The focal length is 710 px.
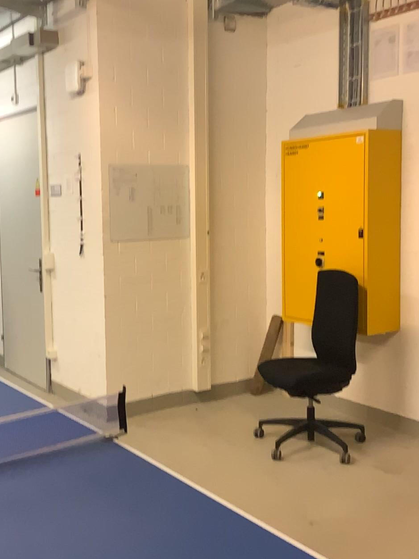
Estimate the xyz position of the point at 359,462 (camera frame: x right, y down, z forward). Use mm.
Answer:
(889, 1083, 4311)

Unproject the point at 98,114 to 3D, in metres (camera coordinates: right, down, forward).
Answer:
(-0.76, -1.13, 4.81)

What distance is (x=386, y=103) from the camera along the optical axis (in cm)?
467

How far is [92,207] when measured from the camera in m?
4.89

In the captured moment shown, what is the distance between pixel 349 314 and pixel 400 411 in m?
0.86

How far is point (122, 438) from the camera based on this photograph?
4736 mm

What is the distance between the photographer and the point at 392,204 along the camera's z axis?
466 cm

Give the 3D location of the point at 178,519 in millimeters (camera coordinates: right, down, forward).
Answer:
(-79, 611, 1839)

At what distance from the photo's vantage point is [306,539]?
11.0 ft

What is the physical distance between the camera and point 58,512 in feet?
6.16

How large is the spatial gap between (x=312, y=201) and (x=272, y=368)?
1179 millimetres

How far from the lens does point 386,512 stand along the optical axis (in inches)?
144

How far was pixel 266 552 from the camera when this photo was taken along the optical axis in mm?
1659

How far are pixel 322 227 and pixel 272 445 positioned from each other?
4.79 ft

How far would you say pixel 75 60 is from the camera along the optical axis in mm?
4831
